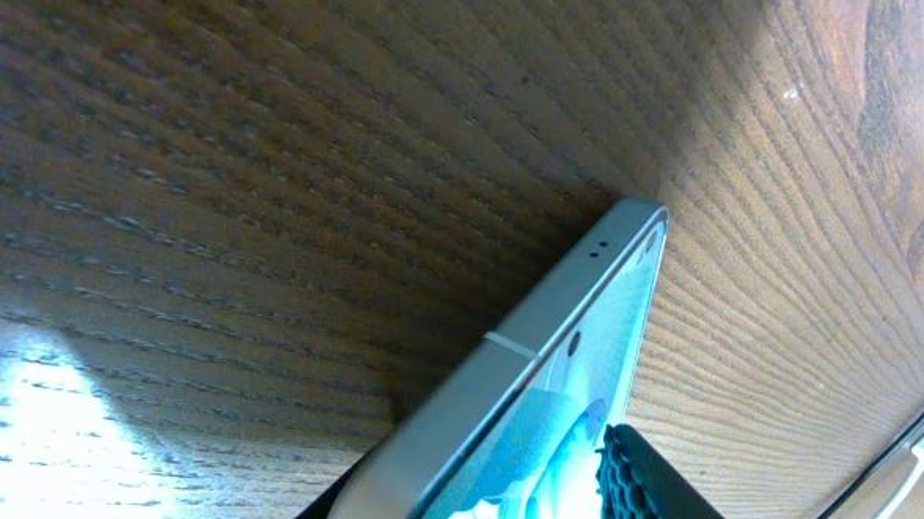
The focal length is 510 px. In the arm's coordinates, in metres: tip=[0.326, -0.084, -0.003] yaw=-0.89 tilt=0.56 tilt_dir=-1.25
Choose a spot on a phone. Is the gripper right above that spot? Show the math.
Phone: at (476, 483)
Going straight down, the gripper lands at: (501, 454)
Offset right in the image ≈ -0.013 m
Offset up in the image ≈ 0.026 m (as if seen from straight overhead; perspective puts the point's pixel below the landing spot)
Image right, in the arm's axes = (cos(yaw), sin(yaw)) = (cos(-0.89), sin(-0.89)) = (0.629, -0.777)
Image up, in the arm's axes = (-sin(yaw), cos(yaw)) = (0.777, 0.629)
Move = offset right × image right + offset up × image up = -0.013 × (0.629, -0.777) + 0.026 × (0.777, 0.629) = (0.012, 0.026) m
Target = tip + move = (0.326, -0.084) + (0.012, 0.026) = (0.338, -0.058) m
Length of the move = √(0.012² + 0.026²) = 0.029 m
Lined up (within 0.02 m)? 0.029 ≥ 0.02, so no
